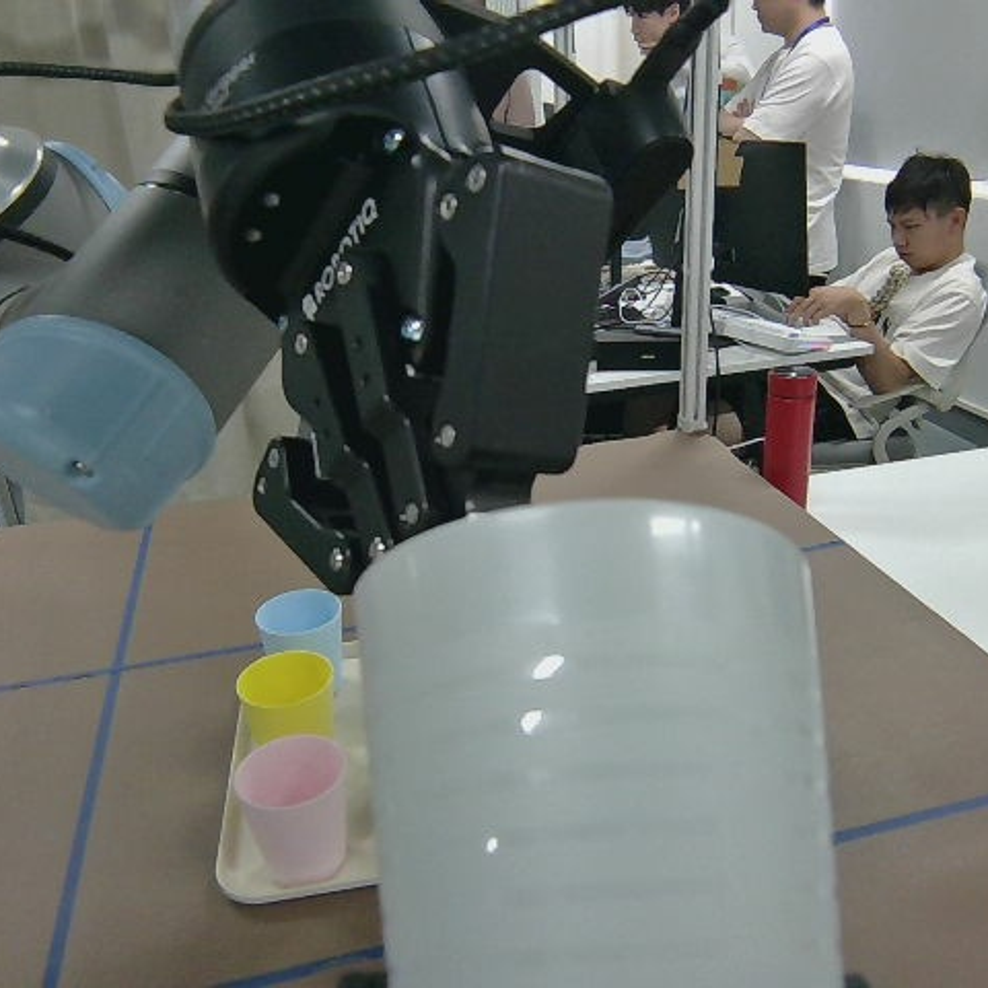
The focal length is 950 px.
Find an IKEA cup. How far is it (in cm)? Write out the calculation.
Pixel: (297, 618)
Endpoints: (262, 638), (340, 638)
Size in pixels = 340 - 262 = 78 px
Real size ~ 6.8 cm
Depth = focal length * real size / size in pixels = 950 * 6.8 / 78 = 82.8 cm
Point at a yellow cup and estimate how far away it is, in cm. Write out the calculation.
Pixel: (283, 688)
Endpoints: (242, 701), (332, 691)
Size in pixels = sqrt((332 - 242)**2 + (701 - 691)**2) = 91 px
Real size ~ 7.6 cm
Depth = focal length * real size / size in pixels = 950 * 7.6 / 91 = 79.3 cm
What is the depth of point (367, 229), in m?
0.232
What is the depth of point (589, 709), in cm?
14.3
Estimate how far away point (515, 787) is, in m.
0.144
